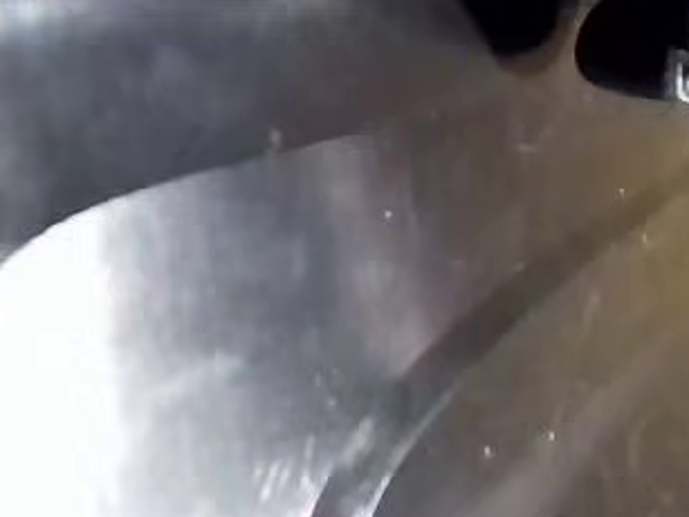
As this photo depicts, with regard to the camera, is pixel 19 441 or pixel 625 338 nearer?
pixel 19 441

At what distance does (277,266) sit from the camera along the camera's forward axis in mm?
77

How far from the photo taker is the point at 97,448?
6.5 cm

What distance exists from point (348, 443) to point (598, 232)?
71mm

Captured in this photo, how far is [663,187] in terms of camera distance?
0.462ft

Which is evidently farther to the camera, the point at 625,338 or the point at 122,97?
the point at 625,338

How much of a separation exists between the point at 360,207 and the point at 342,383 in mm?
21

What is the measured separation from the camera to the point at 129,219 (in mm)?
67

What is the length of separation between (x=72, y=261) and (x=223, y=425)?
22 millimetres

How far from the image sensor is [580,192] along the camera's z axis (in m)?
0.125

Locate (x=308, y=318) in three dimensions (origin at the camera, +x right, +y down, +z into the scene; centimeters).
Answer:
(-0.4, 0.7, 8.1)

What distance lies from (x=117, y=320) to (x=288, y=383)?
21 mm

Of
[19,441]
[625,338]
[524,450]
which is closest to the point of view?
[19,441]

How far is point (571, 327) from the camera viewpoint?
0.417 ft

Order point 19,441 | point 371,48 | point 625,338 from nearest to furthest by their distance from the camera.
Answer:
1. point 19,441
2. point 371,48
3. point 625,338

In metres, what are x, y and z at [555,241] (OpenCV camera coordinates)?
(0.037, -0.003, 0.121)

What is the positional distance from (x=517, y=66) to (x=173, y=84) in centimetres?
5.8

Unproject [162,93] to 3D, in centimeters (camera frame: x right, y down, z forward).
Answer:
(-1.8, -1.7, 7.0)

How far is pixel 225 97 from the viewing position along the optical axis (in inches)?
2.91

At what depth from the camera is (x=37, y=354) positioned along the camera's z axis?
62mm

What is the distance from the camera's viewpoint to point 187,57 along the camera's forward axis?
0.071 m

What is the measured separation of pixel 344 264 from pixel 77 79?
0.117ft

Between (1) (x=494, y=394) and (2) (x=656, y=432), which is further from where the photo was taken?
(2) (x=656, y=432)
